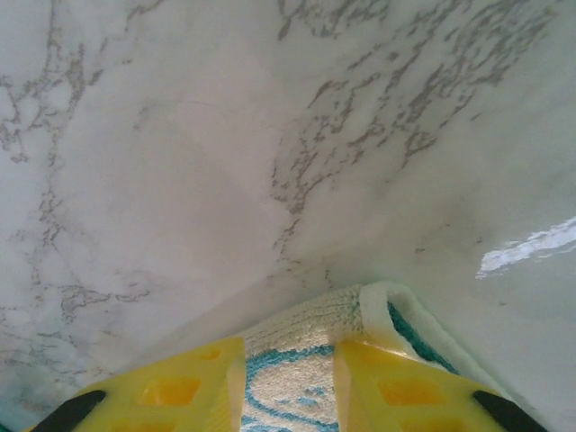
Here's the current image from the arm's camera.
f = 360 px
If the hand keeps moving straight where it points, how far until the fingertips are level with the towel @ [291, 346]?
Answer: About 7 mm.
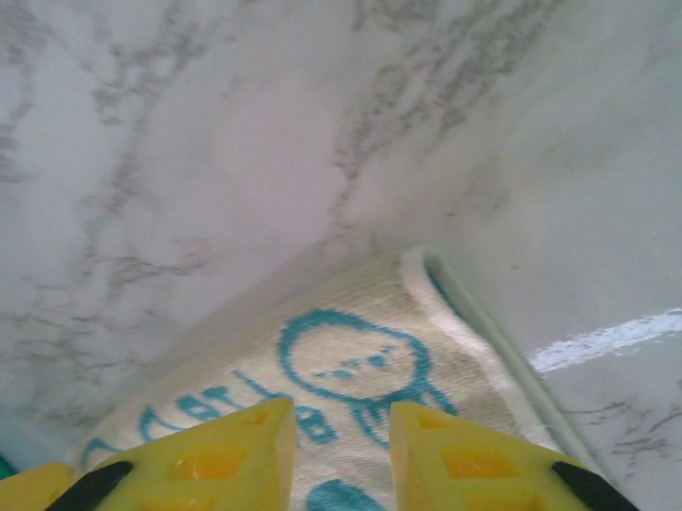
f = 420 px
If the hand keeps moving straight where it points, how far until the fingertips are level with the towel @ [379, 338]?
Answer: About 39 mm.
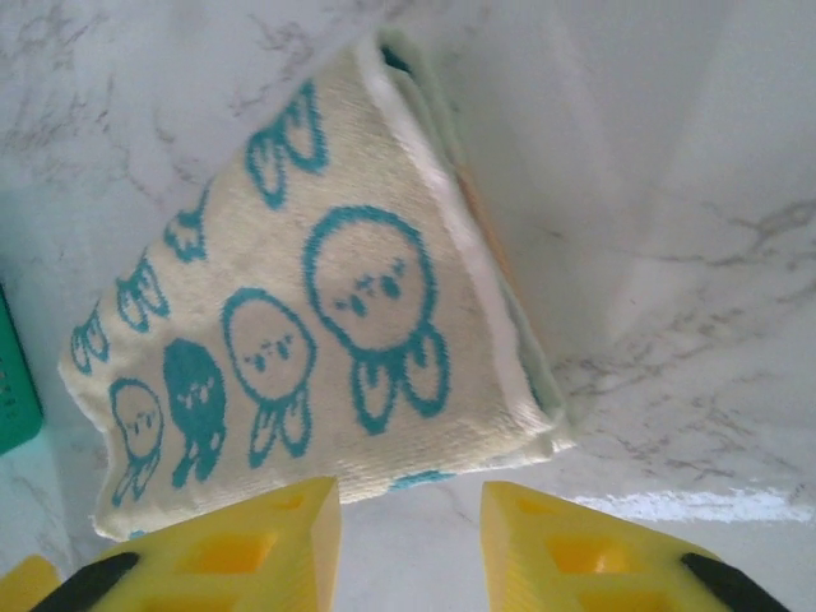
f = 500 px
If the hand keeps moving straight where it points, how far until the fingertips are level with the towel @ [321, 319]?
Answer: About 77 mm.
